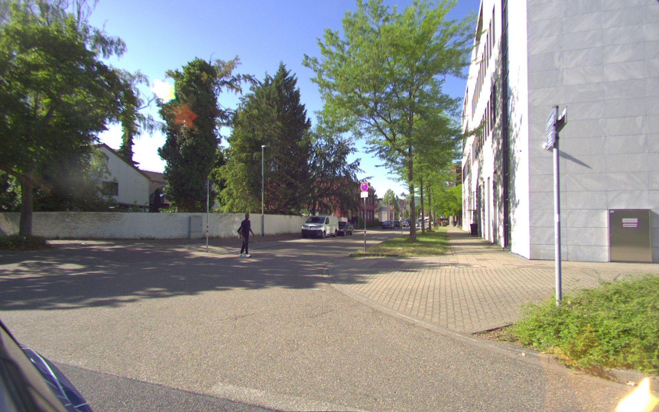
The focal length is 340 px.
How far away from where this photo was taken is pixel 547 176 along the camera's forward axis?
11.8 m

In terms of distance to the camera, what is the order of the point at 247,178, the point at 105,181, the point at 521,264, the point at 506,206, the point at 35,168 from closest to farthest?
1. the point at 521,264
2. the point at 35,168
3. the point at 506,206
4. the point at 247,178
5. the point at 105,181

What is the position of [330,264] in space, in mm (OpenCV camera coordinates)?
(202, 2058, 12258)

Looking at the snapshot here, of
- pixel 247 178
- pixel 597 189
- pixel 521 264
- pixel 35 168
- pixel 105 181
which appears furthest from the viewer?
pixel 105 181

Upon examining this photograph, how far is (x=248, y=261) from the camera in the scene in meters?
12.6

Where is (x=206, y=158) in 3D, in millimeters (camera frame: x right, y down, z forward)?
(-7985, -3077, 23179)

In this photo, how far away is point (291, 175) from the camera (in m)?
37.0

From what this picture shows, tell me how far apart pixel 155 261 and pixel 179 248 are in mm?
3625

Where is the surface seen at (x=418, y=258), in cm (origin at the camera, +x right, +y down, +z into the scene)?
(357, 199, 1298)

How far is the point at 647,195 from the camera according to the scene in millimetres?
10874

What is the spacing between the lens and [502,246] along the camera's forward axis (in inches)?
712

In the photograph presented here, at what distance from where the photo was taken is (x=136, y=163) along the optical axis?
4146cm

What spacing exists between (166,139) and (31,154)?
10701mm

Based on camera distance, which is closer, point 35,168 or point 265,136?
point 35,168

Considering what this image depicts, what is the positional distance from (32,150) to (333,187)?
2748 centimetres

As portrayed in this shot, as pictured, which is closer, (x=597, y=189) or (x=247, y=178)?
(x=597, y=189)

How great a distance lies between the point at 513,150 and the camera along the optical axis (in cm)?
1489

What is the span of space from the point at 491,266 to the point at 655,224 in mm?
5450

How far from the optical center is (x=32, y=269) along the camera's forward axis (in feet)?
35.2

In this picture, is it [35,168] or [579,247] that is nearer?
[579,247]

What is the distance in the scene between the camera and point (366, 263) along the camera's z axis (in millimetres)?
12026

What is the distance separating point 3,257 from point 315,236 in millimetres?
18973

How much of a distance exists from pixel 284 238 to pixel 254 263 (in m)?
15.3
